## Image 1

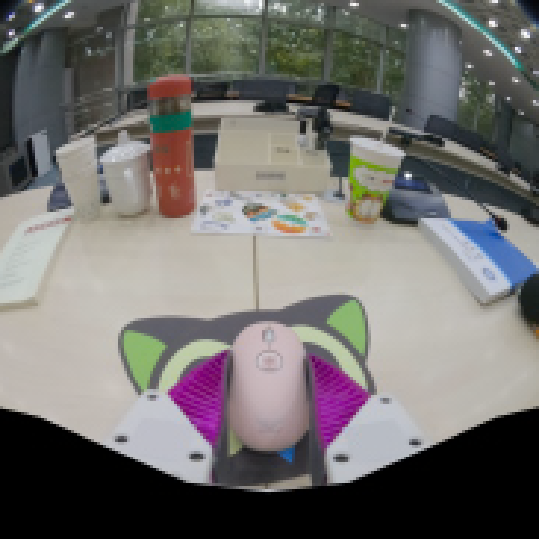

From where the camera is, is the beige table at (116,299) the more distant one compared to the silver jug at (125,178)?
No
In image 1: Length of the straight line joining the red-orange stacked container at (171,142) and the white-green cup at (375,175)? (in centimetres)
Around 30.0 centimetres
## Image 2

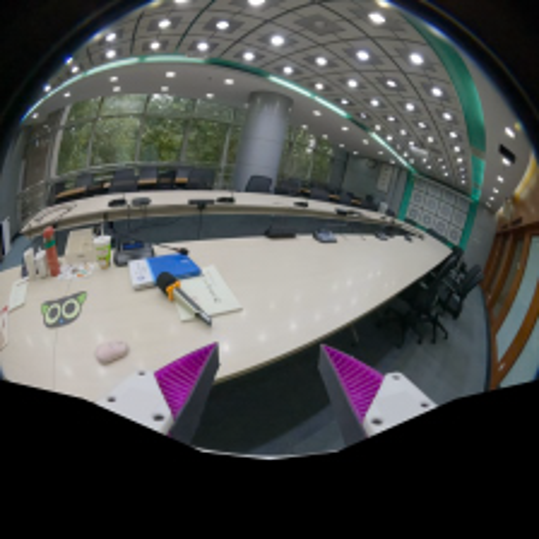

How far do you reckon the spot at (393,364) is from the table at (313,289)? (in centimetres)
Around 133.8 centimetres
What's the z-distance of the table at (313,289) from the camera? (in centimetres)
Around 93.3 centimetres
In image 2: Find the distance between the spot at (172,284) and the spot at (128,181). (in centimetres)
Around 256.5 centimetres
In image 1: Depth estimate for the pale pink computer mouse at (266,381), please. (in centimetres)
Around 13.6 centimetres
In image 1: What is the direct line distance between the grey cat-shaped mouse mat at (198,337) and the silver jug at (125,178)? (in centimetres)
Around 26.4 centimetres
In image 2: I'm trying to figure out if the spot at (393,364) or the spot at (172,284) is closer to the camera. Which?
The spot at (172,284)
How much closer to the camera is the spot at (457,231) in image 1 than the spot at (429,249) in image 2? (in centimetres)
257.8 centimetres
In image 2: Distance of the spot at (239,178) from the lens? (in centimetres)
Around 421.8 centimetres
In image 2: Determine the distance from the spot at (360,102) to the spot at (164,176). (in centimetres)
Around 397.4 centimetres
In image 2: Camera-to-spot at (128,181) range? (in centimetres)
Around 221.0 centimetres
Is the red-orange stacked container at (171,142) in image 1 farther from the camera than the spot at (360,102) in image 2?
No
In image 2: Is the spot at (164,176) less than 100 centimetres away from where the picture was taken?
No
